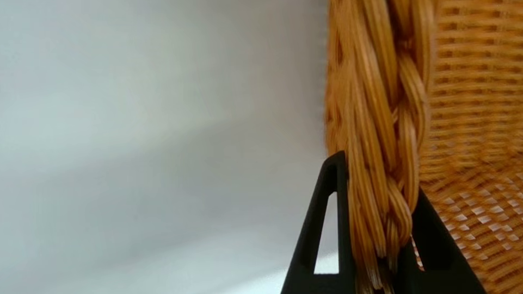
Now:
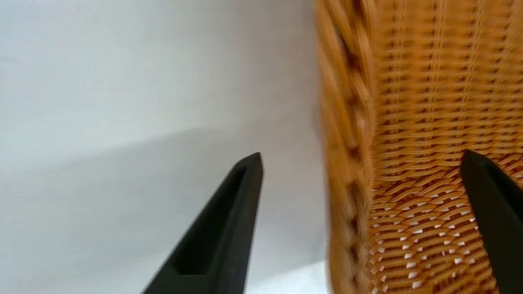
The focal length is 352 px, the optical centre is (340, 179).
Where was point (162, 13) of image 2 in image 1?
out of view
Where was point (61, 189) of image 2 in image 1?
[12, 181]
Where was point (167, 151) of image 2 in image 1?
[137, 138]
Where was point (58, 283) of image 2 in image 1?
[19, 285]
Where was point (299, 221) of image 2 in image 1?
[291, 214]
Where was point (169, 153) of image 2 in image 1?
[140, 140]
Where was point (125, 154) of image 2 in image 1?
[87, 141]
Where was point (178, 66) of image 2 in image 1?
[144, 37]
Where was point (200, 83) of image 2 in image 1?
[172, 58]
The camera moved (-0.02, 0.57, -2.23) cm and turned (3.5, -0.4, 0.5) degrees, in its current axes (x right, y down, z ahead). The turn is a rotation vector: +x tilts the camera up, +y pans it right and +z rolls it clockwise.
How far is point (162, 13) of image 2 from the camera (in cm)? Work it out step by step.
In image 1: out of view, so can't triangulate
Estimated depth ≈ 14.4 cm
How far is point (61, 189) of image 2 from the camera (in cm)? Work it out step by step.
In image 1: (12, 181)
Lens distortion: small
With the camera's turn undone = (12, 181) rotated by (-3.5, 0.4, -0.5) degrees = (16, 205)
Shift in x = 16 − 61 = -45 px
Pixels from centre = 16 − 340 = -324 px
Depth = (focal length × move right − pixels from centre × move ahead) ÷ shift = (352 × (-0.02) − (-324) × (-2.23)) ÷ (-45) = (-7.04 − 722.52) ÷ (-45) = -729.56 ÷ (-45) = 16.2 cm
